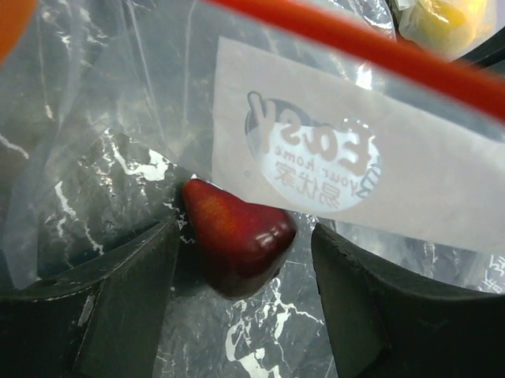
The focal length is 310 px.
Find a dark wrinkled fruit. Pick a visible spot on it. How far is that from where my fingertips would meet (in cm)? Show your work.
Where the fingertips would meet: pixel (243, 230), depth ≈ 14.9 cm
Dark wrinkled fruit: pixel (245, 239), depth ≈ 13.5 cm
Forward = object depth − fingertip depth = 13.5 − 14.9 = -1.4 cm
Right of the fingertips ≈ 0.1 cm
Down from the fingertips ≈ 0.2 cm
Distance = √(forward² + right² + down²) = √((-1.4)² + 0.1² + 0.2²) = 1.4 cm
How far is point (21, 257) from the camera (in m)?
0.11
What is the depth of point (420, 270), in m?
0.35
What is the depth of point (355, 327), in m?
0.09
